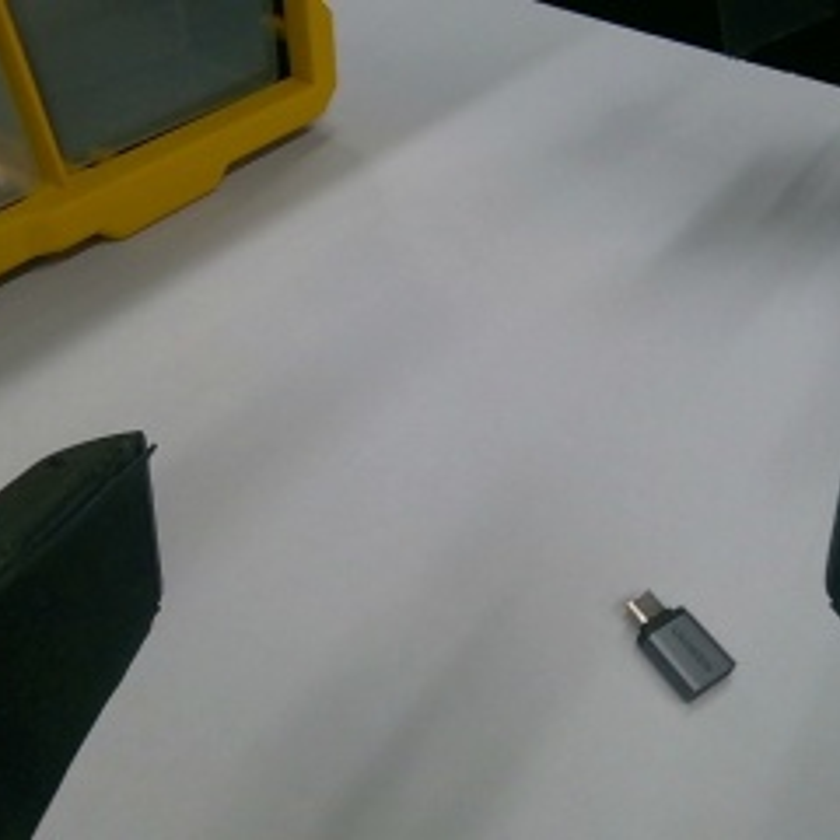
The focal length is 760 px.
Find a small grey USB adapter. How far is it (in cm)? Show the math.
Pixel: (687, 656)
Edge pixels: (651, 664), (695, 620)
Size in pixels = sqrt((695 - 651)**2 + (664 - 620)**2) = 62 px
Physical size ~ 1.5 cm
Distance from the camera = focal length * physical size / size in pixels = 760 * 1.5 / 62 = 18.4 cm
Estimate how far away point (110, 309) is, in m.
0.27
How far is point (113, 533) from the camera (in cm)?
8.2
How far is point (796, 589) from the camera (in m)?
0.20
